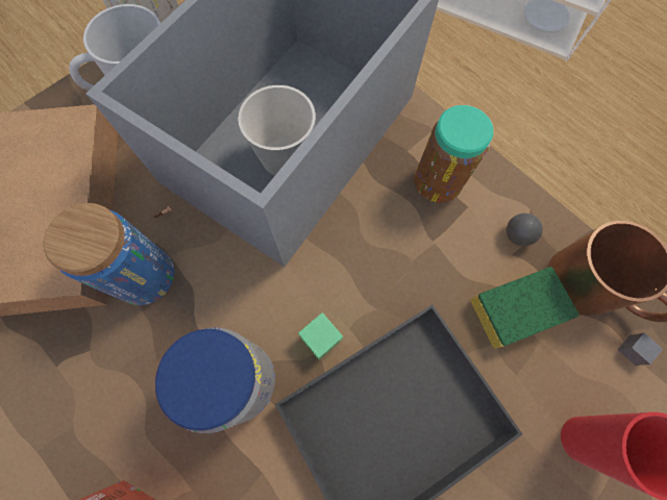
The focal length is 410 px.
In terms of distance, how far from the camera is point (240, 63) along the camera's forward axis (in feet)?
1.709

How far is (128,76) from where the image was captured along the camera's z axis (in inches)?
15.29

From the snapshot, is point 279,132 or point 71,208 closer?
point 71,208

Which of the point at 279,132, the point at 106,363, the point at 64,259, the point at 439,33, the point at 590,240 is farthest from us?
the point at 439,33

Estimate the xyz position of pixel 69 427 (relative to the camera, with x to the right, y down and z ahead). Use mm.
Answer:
(-281, 189, 438)

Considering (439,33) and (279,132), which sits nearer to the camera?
(279,132)

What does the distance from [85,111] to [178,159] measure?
0.745ft

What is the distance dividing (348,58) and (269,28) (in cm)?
11.4

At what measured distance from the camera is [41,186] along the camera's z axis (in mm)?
469

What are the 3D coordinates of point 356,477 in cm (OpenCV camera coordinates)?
(2.4, 23.3, 42.2)

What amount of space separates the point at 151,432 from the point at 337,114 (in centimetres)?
37.8

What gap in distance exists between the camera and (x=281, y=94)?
19.06 inches

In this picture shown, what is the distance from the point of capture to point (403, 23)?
1.314 feet

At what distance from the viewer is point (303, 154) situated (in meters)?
0.353

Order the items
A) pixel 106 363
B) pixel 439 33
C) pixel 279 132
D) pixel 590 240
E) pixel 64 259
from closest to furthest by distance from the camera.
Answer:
pixel 64 259, pixel 590 240, pixel 106 363, pixel 279 132, pixel 439 33

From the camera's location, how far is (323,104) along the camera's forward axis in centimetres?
57.0

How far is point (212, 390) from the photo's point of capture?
0.335 meters

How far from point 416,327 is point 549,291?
0.498 ft

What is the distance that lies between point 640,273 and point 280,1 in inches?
21.03

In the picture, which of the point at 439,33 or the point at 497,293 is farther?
the point at 439,33

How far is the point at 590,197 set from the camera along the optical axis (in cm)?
142.8

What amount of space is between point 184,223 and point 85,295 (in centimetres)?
13.6

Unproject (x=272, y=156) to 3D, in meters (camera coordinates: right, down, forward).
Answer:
(-0.069, -0.106, 0.468)
